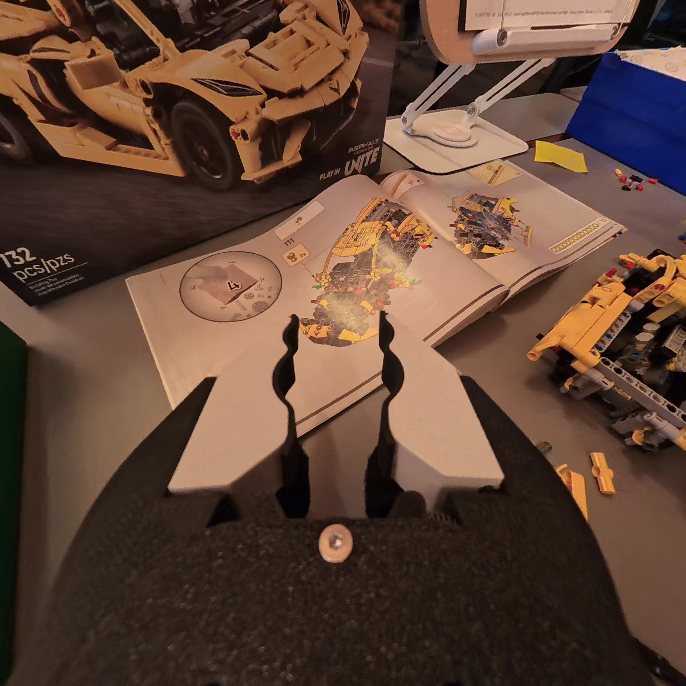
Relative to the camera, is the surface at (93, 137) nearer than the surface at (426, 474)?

no

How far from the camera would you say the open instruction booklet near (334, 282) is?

roughly 25.3 cm

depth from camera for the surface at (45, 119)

roughly 16.6 cm

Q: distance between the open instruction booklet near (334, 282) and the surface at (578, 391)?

roughly 20.4 cm

